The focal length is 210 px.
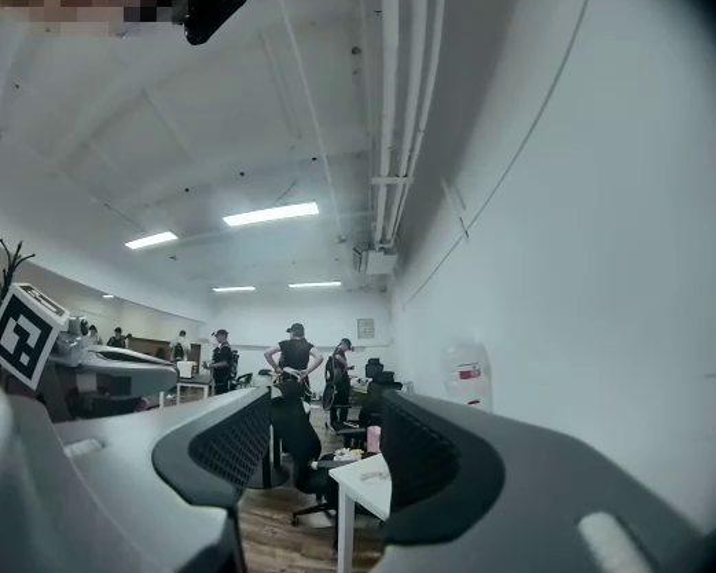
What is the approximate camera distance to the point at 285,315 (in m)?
5.495

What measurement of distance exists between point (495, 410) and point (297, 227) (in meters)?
3.616

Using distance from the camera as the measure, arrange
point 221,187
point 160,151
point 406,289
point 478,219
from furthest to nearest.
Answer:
point 406,289 → point 221,187 → point 160,151 → point 478,219

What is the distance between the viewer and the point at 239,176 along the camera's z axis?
2.427m

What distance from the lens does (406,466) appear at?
6.8 centimetres

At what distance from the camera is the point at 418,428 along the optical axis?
0.214 ft

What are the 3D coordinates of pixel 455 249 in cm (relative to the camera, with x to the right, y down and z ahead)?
(87.1, -32.8, 179.1)

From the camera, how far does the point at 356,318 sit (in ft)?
18.338

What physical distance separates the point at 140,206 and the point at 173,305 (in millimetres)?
2870

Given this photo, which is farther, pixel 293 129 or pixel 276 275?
pixel 276 275

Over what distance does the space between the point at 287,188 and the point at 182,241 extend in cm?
274.4

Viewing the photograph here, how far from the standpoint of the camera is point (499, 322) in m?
1.209

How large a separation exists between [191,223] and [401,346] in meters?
4.809

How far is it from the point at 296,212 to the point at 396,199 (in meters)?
1.098

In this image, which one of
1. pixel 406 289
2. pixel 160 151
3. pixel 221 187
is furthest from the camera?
pixel 406 289

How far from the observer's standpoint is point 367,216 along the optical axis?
3.377 metres

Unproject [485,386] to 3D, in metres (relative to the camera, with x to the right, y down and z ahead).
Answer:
(0.896, 0.677, 1.267)

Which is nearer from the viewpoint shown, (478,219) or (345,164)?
(478,219)

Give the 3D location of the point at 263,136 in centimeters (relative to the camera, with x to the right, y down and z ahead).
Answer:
(-106.3, -179.0, 198.6)

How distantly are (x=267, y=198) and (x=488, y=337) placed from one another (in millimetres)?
3269

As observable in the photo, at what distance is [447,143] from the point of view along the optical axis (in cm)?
160.8

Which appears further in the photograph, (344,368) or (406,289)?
(406,289)

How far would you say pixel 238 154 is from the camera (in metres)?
2.114
